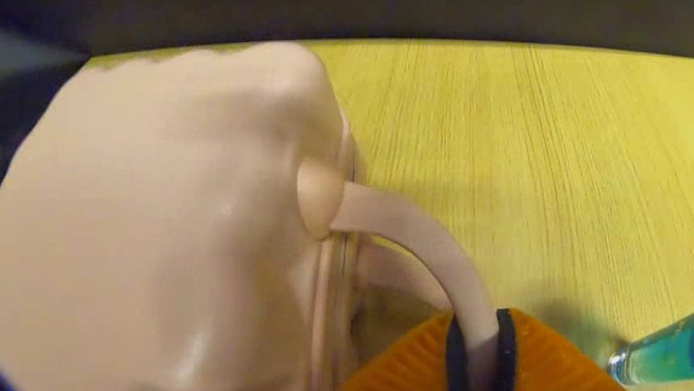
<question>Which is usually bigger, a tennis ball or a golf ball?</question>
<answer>A tennis ball</answer>
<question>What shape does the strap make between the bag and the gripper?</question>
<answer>A curved arc</answer>
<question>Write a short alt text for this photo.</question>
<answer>A pale pink bag with a strap handle lies on a yellow wood-grain surface, with an orange gripper at the bottom edge.</answer>
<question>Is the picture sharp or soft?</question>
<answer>The picture is rather soft, with blurred edges and little fine detail.</answer>
<question>Out of the wooden table at [584, 155] and pixel [658, 348], which is closer in? Tell me briefly.</question>
<answer>Pixel [658, 348] is the nearer one.</answer>
